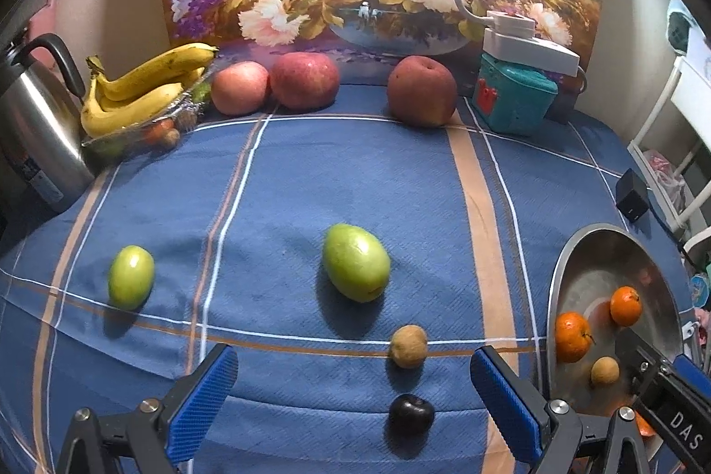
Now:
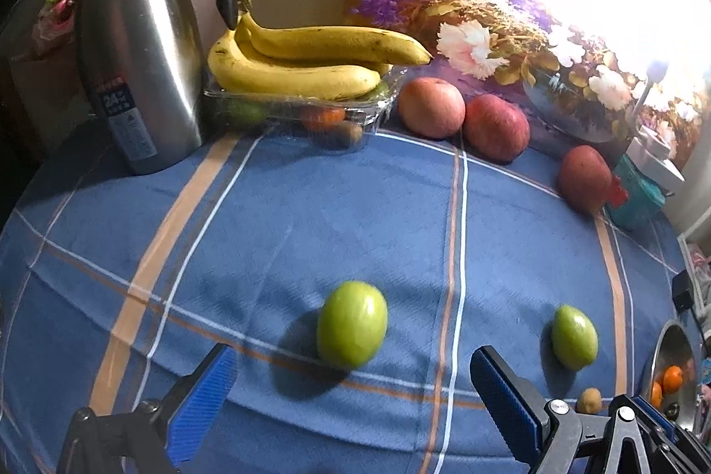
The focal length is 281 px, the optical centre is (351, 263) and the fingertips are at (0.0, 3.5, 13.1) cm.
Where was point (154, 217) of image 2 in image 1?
[63, 240]
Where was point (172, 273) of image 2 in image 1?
[67, 272]
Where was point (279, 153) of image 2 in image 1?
[129, 171]
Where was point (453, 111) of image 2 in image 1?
[246, 84]
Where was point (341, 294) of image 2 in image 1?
[117, 257]
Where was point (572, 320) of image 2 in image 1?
[333, 240]
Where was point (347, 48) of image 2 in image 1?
[155, 75]
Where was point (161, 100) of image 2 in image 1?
[59, 159]
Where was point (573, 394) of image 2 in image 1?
[378, 334]
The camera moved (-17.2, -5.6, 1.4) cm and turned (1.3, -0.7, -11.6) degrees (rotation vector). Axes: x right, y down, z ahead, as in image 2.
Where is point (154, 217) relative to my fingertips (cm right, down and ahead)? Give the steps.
Match in image 1: (63, 240)
Lens distortion: too large to triangulate
Depth by eye ~ 19.9 cm
Right of the camera ~ -17.2 cm
Down from the camera ~ -4.0 cm
From the fingertips = (right, down, depth) - fingertips = (-17.2, -4.0, 19.9) - (0.0, 3.5, 13.1) = (-17.2, -7.5, 6.8) cm
Would the fingertips close on that exact spot? no
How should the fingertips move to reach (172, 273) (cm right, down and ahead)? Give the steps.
Match in image 1: (67, 272)
Lens distortion: too large to triangulate
Depth by eye ~ 17.8 cm
Right of the camera ~ -13.3 cm
Down from the camera ~ 0.7 cm
From the fingertips = (right, down, depth) - fingertips = (-13.3, 0.7, 17.8) - (0.0, 3.5, 13.1) = (-13.3, -2.8, 4.7) cm
Would the fingertips close on that exact spot? no
